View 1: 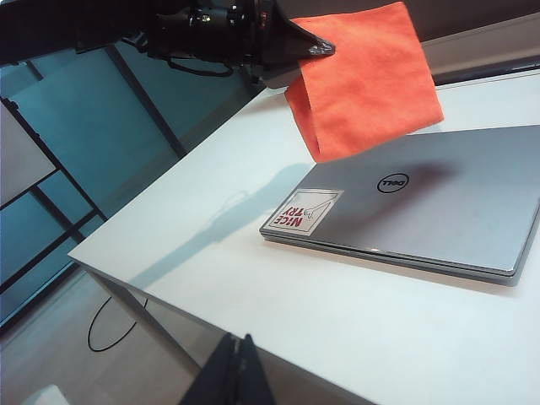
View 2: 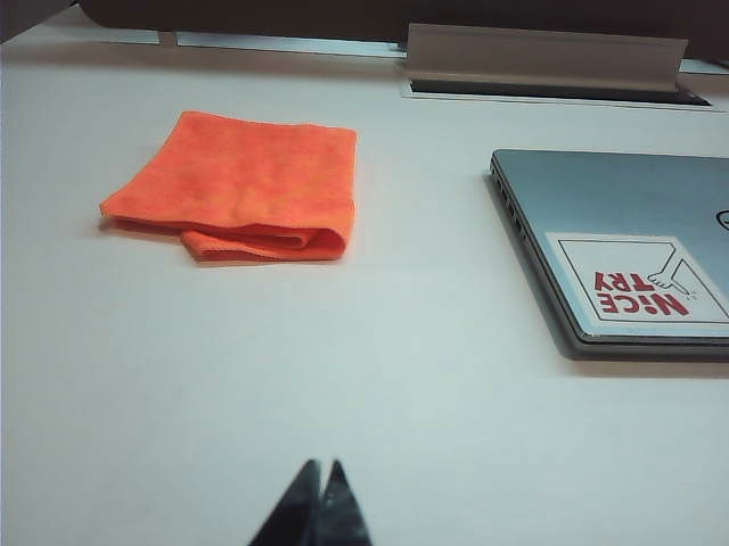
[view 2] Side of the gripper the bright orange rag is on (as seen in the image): left
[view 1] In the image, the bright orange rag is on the right.
